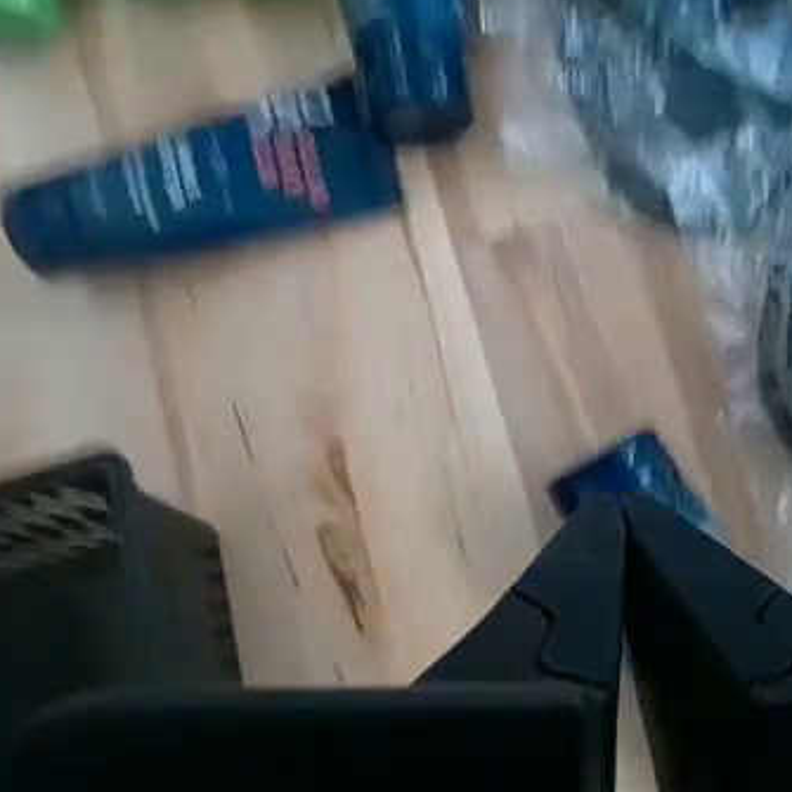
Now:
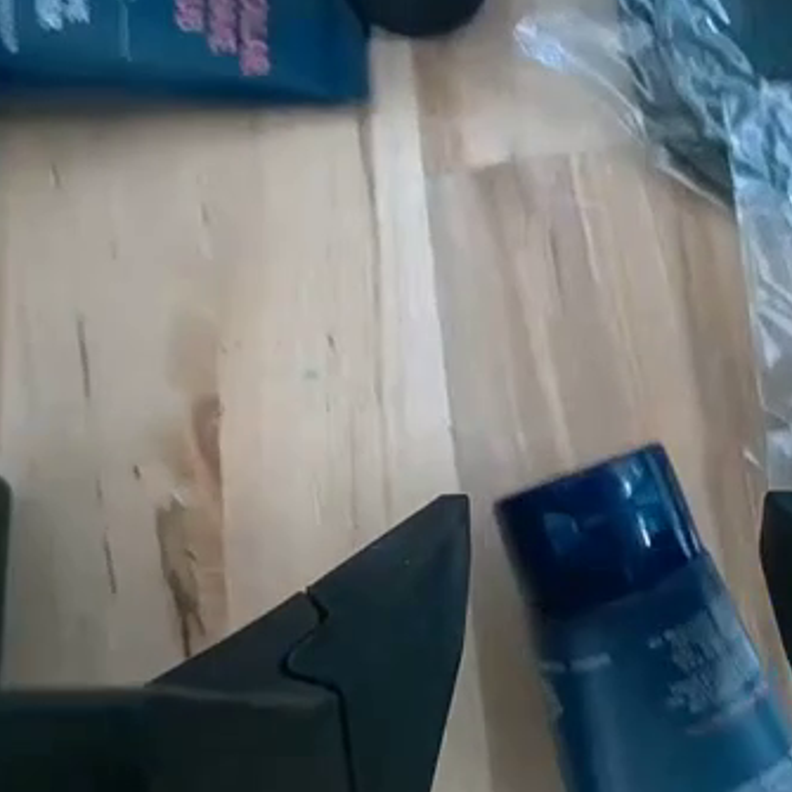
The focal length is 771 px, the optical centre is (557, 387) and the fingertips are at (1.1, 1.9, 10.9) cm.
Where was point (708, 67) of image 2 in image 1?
[644, 140]
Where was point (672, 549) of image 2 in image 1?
[666, 501]
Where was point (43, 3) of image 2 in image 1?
[171, 192]
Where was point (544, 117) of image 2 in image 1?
[534, 192]
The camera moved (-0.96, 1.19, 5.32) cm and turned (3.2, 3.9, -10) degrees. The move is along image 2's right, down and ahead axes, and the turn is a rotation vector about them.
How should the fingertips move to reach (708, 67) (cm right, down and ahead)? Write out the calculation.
In image 1: (644, 140)
Lens distortion: small
With the camera's turn undone = (644, 140) rotated by (-3.2, -3.9, 10) degrees = (627, 202)
Shift in y = 202 - 67 = 135 px
Pixels from centre = 202 - 387 = -185 px
Depth = (focal length * move down - pixels from centre * move ahead) / shift = (771 * 1.19 - (-185) * 5.32) / 135 = (917.49 - (-984.2)) / 135 = 1901.69 / 135 = 14.1 cm
Right of the camera = (x - centre x) * depth / focal length = (708 - 557) * 14.1 / 771 = 2.8 cm
Down from the camera = (y - centre y) * depth / focal length = (67 - 387) * 14.1 / 771 = -5.9 cm
Offset = (right, down, depth) - fingertips = (2.8, -5.9, 14.1) - (1.1, 1.9, 10.9) = (1.7, -7.8, 3.2) cm
Between the fingers? no
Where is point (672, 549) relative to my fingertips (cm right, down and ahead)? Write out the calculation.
In image 1: (666, 501)
Lens distortion: small
With the camera's turn undone = (666, 501) rotated by (-3.2, -3.9, 10) degrees = (589, 557)
Shift in x = 589 - 672 = -83 px
Pixels from centre = 589 - 557 = 32 px
Depth = (focal length * move right - pixels from centre * move ahead) / shift = (771 * (-0.96) - 32 * 5.32) / (-83) = (-740.16 - 170.24) / (-83) = -910.4 / (-83) = 11.0 cm
Right of the camera = (x - centre x) * depth / focal length = (672 - 557) * 11.0 / 771 = 1.6 cm
Down from the camera = (y - centre y) * depth / focal length = (549 - 387) * 11.0 / 771 = 2.3 cm
Offset = (right, down, depth) - fingertips = (1.6, 2.3, 11.0) - (1.1, 1.9, 10.9) = (0.5, 0.4, 0.1) cm
Between the fingers? yes
